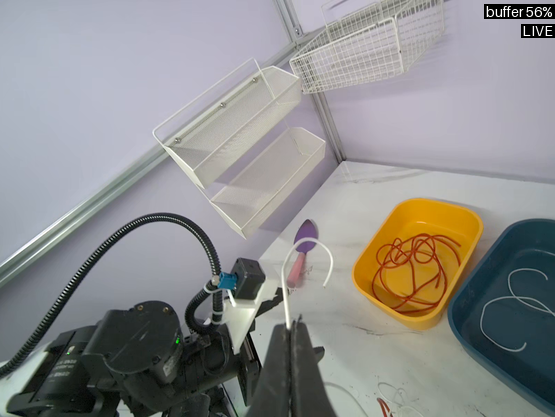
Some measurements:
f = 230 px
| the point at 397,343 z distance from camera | 0.405 m |
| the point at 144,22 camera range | 0.492 m |
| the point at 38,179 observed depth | 0.464 m |
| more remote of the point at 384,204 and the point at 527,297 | the point at 384,204 |
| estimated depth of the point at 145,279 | 0.609 m |
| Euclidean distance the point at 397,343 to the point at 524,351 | 0.167 m |
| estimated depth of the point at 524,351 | 0.318 m |
